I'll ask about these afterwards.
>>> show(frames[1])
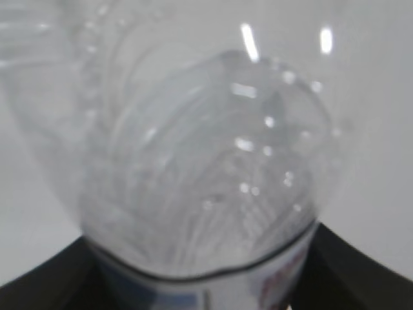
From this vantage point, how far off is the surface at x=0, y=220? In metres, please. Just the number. 0.329
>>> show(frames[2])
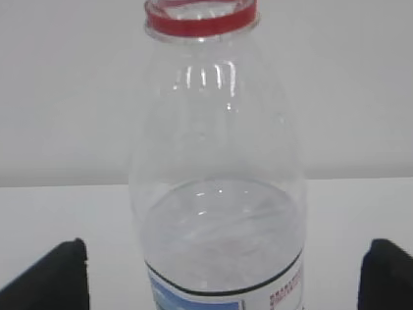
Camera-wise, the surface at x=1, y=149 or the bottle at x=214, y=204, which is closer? bottle at x=214, y=204
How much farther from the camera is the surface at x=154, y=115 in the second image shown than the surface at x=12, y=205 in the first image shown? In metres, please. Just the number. 0.068
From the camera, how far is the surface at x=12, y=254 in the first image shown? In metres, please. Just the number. 0.348
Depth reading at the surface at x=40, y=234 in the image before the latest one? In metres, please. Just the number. 0.378
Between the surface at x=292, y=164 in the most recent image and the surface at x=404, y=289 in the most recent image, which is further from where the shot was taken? surface at x=292, y=164 in the most recent image
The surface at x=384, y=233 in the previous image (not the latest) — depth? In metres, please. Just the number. 0.278
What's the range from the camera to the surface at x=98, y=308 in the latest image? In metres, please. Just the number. 0.314
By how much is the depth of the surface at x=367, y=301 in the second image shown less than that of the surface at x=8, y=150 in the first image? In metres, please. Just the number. 0.219
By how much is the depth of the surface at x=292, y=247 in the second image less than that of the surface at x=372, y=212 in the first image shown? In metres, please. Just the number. 0.119
